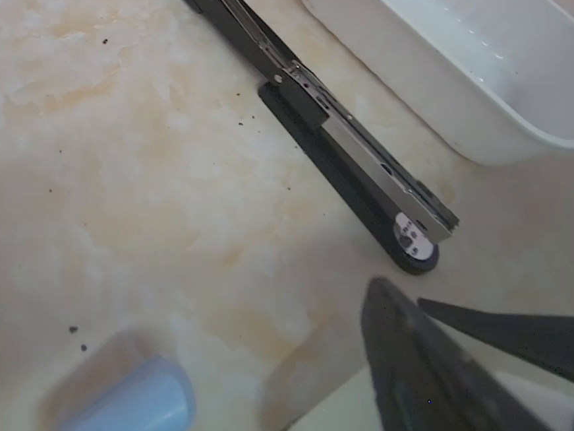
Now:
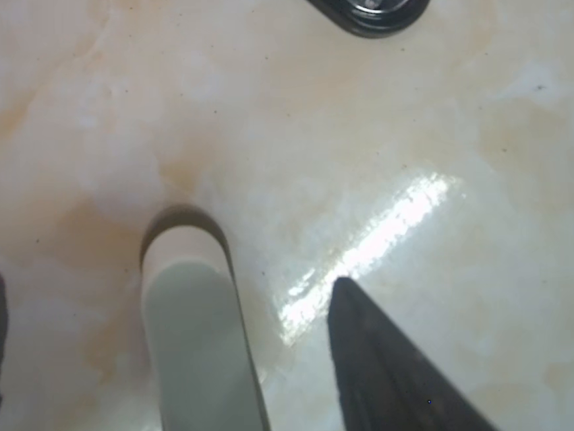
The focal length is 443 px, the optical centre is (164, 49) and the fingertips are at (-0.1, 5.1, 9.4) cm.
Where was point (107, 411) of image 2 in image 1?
out of view
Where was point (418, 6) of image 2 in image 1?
[432, 263]
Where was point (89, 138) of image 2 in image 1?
[270, 282]
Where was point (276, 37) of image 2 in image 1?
[364, 257]
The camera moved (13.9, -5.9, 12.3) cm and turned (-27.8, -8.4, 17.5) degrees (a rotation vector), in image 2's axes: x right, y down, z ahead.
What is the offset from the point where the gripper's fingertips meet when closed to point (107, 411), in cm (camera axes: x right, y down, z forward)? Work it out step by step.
Match in image 1: out of view, so can't triangulate
Estimated depth ≈ 13.0 cm
Right of the camera ≈ -1.7 cm
Down from the camera ≈ 10.0 cm
Offset = (right, down, depth) - fingertips = (-1.7, 10.0, 13.0) - (-0.1, 5.1, 9.4) = (-1.6, 4.9, 3.6) cm
Between the fingers? no
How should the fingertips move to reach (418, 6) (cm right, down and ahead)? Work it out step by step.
Match in image 1: (432, 263)
Lens distortion: small
With the camera's turn undone = (432, 263) rotated by (27.8, 8.4, -17.5) degrees = (531, -56)
Shift in x = 531 - 418 = 113 px
Pixels from centre = 531 - 164 = 367 px
Depth = (focal length × move right - pixels from centre × move ahead) / shift = (443 × 13.9 - 367 × 12.3) / 113 = (6157.7 - 4514.1) / 113 = 1643.6 / 113 = 14.5 cm
Right of the camera = (x - centre x) × depth / focal length = (418 - 164) × 14.5 / 443 = 8.3 cm
Down from the camera = (y - centre y) × depth / focal length = (6 - 49) × 14.5 / 443 = -1.4 cm
Offset = (right, down, depth) - fingertips = (8.3, -1.4, 14.5) - (-0.1, 5.1, 9.4) = (8.4, -6.5, 5.1) cm
Between the fingers? no
